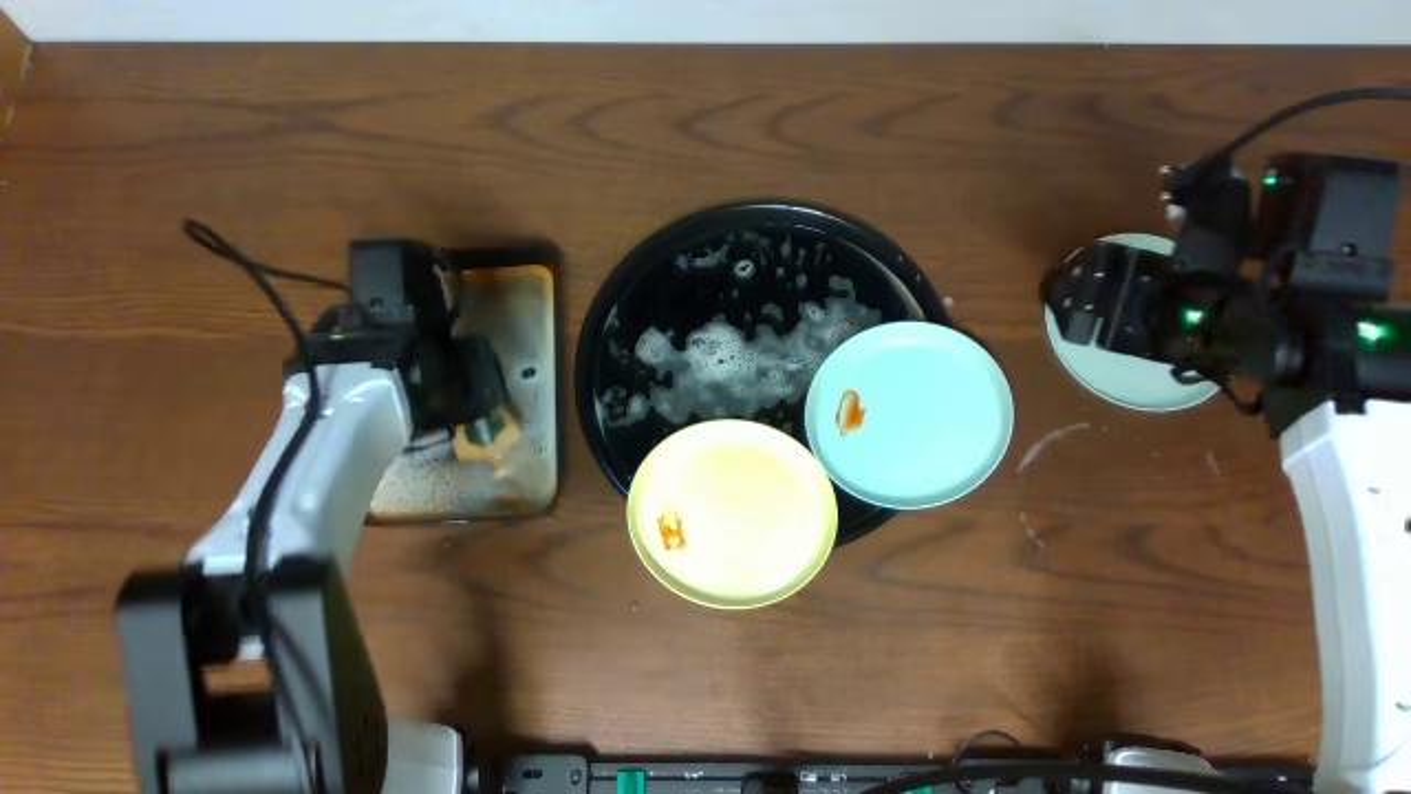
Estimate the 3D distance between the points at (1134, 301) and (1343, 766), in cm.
29.9
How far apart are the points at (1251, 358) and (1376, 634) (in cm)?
14.9
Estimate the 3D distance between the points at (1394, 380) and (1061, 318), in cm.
23.3
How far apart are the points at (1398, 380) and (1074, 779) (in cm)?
36.9
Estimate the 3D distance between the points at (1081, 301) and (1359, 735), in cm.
30.8
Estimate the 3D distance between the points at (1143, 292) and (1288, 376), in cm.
15.4
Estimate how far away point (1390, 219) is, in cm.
50.9
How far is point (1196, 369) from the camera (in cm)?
65.4
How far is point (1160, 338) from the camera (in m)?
0.629
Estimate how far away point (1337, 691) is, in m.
0.441
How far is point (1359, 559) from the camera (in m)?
0.438
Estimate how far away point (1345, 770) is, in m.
0.417
